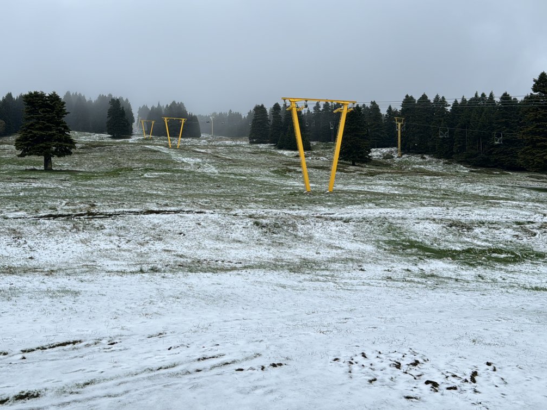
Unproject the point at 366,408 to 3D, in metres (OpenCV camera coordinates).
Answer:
(1.23, 2.72, 5.11)

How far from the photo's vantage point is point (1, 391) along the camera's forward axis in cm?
496

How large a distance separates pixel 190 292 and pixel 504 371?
7698 mm

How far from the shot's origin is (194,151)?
7901 cm

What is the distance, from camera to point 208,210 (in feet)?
80.8

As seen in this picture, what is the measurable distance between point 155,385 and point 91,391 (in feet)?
2.85

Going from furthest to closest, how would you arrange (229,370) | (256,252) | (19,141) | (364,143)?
(364,143) > (19,141) > (256,252) > (229,370)

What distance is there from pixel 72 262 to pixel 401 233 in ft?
56.9

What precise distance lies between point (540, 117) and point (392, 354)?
4706 cm

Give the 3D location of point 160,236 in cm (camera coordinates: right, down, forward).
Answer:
(-582, 161, 1909)

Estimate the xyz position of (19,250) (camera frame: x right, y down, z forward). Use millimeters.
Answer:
(-10696, 1936, 15231)

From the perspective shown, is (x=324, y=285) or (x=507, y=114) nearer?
(x=324, y=285)

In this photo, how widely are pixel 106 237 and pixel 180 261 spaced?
5218 mm

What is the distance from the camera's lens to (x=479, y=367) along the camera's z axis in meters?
6.50

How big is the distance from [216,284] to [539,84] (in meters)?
47.8

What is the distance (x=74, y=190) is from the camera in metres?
29.8

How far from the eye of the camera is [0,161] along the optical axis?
169ft

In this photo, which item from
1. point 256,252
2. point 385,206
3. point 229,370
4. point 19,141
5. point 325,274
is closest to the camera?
point 229,370

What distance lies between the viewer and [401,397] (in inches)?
214

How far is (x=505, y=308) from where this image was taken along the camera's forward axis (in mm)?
11131

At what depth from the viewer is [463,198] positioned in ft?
113

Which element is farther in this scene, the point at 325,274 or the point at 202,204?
the point at 202,204

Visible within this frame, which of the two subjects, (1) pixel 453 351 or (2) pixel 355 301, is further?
(2) pixel 355 301
